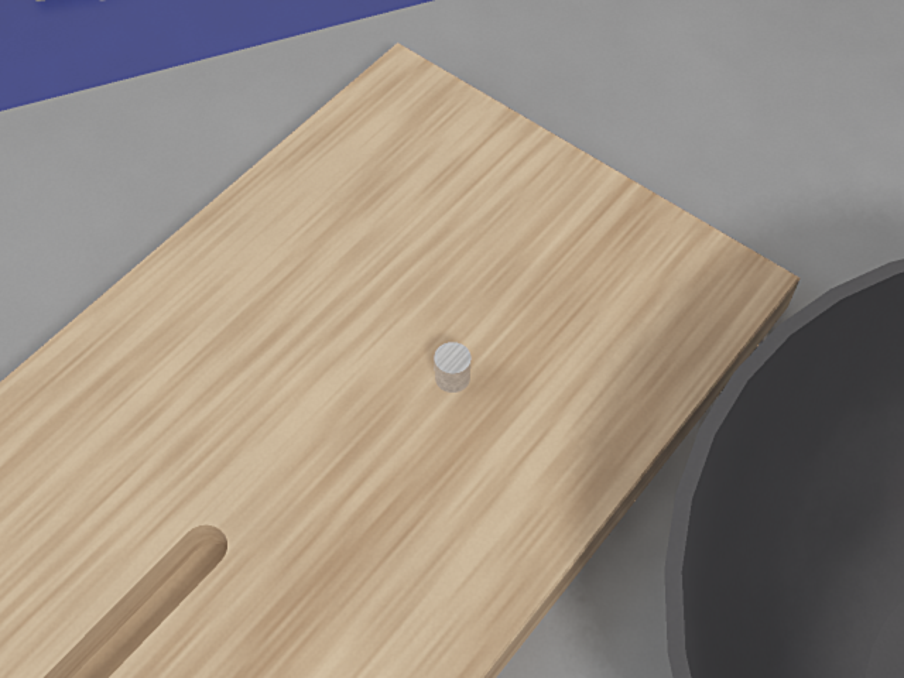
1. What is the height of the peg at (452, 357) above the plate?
9 millimeters
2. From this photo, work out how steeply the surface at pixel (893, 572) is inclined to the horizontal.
11°
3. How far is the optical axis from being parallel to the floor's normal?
32°
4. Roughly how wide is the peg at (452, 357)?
8 millimeters
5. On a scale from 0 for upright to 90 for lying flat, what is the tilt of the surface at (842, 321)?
13°
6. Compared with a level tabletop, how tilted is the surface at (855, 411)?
56°
